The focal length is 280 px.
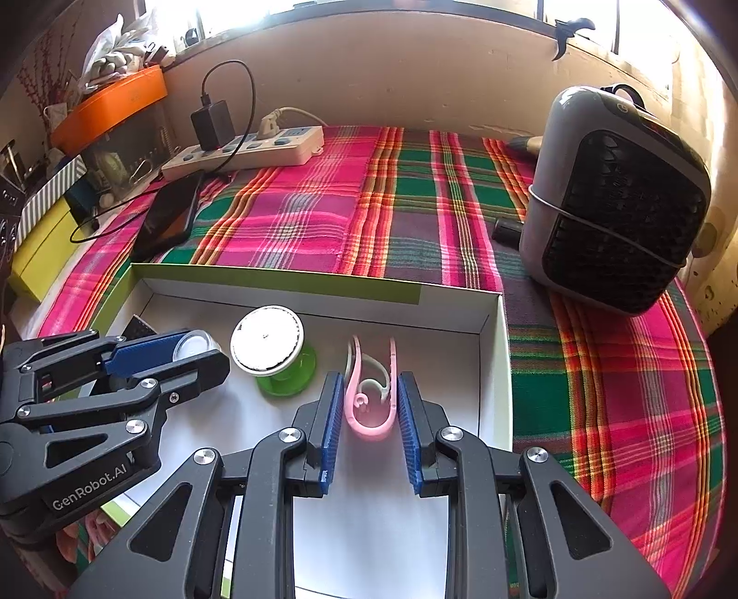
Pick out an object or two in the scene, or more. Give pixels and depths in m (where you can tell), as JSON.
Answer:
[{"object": "grey fan heater", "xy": [613, 202]}, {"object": "pink U-shaped clip", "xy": [366, 430], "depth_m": 0.103}, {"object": "small black cylinder", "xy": [507, 227], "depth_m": 0.191}]

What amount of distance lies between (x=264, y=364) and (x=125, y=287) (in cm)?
14.6

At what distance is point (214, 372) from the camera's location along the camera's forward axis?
123 millimetres

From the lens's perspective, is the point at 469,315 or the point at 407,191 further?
the point at 407,191

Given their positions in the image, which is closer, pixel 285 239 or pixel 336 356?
pixel 336 356

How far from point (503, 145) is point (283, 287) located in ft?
1.19

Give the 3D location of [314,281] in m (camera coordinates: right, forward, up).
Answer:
(-0.026, 0.136, 0.014)

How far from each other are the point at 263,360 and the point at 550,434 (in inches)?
5.54

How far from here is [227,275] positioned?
14.5 cm

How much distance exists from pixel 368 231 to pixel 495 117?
328 mm

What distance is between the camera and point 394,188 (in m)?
0.24

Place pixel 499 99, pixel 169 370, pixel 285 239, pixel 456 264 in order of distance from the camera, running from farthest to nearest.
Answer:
pixel 499 99 → pixel 285 239 → pixel 456 264 → pixel 169 370

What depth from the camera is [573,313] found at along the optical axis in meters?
0.15

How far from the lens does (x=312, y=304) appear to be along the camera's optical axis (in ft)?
0.49

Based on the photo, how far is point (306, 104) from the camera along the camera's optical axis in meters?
0.36

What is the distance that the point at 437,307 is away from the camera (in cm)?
13.5

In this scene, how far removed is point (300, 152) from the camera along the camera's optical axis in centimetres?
27.7

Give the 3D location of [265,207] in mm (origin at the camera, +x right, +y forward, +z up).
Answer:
(-90, 231, 91)
